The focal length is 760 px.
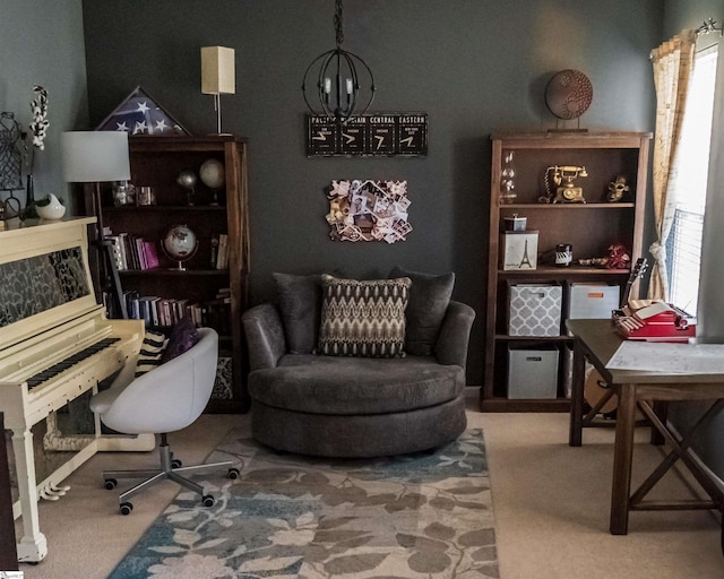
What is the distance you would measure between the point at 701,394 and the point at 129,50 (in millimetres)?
3886

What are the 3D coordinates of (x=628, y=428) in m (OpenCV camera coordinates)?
(1.06, 0.55, 3.02)

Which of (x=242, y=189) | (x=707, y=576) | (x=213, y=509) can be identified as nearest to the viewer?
(x=707, y=576)

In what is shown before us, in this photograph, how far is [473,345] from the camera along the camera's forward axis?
16.6ft

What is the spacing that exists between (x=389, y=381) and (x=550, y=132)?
1839 millimetres

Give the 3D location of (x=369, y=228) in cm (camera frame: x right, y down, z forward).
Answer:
(5, -39, 493)

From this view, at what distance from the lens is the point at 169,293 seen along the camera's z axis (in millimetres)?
5055

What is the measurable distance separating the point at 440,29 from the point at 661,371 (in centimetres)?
270

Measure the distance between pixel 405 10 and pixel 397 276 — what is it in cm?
165

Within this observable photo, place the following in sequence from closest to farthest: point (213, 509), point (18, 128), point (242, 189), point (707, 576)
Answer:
point (707, 576) → point (213, 509) → point (18, 128) → point (242, 189)

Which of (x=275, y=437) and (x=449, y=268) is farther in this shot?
(x=449, y=268)

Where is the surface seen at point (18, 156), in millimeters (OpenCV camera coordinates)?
(-1847, -715, 4086)

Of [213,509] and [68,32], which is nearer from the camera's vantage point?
[213,509]

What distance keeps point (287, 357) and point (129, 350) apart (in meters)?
0.93

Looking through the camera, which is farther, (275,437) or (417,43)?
(417,43)

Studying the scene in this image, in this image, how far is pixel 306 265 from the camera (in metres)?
4.99

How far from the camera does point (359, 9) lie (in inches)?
185

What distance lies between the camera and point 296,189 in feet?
16.1

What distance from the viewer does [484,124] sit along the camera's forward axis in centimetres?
479

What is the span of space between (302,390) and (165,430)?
75 cm

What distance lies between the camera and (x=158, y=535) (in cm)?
321

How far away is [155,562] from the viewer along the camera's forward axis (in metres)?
3.00

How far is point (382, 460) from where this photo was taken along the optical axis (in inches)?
157
